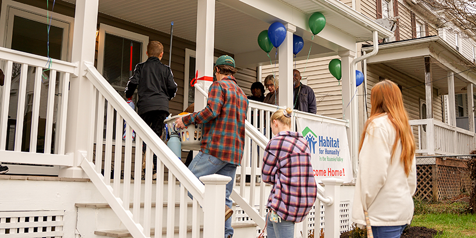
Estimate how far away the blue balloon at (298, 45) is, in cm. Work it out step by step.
Edges: (295, 34), (295, 57)
Physical size ≈ 39.1 cm
Size in the image = 57 − 34 = 23 px
Focal length ≈ 430 px
Depth = focal length × physical size / size in the image = 430 × 39.1 / 23 = 731.0 cm
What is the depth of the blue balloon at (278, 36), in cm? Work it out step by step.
Edges: (277, 22), (277, 47)
Physical size ≈ 40.5 cm
Size in the image = 47 − 22 = 25 px
Depth = focal length × physical size / size in the image = 430 × 40.5 / 25 = 696.6 cm
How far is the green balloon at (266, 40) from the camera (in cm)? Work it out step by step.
Edges: (260, 31), (268, 52)
Physical size ≈ 38.9 cm
Size in the image = √((268 − 260)² + (52 − 31)²) = 22 px
Depth = focal length × physical size / size in the image = 430 × 38.9 / 22 = 760.3 cm
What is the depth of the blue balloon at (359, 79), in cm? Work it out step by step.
Edges: (357, 69), (357, 86)
Physical size ≈ 35.1 cm
Size in the image = 86 − 69 = 17 px
Depth = focal length × physical size / size in the image = 430 × 35.1 / 17 = 887.8 cm
